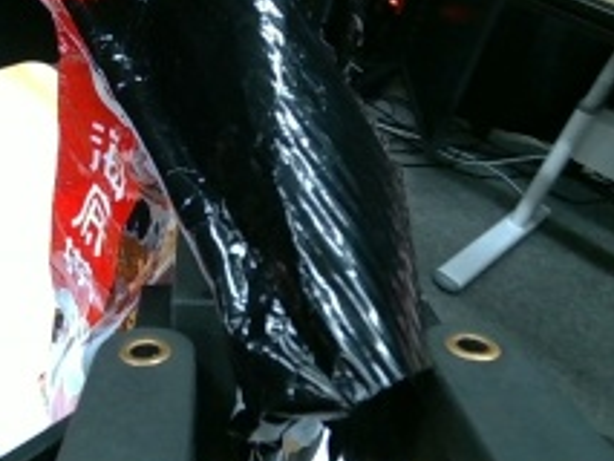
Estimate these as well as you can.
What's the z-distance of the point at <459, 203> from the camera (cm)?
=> About 186.2 cm from the camera.
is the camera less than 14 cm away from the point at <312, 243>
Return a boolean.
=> True
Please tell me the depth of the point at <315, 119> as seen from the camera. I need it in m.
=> Close to 0.076 m.
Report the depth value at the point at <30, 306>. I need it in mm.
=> Roughly 421 mm.
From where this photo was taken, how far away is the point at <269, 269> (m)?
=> Roughly 0.071 m.
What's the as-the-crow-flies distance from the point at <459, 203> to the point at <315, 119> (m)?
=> I'd say 1.837 m.
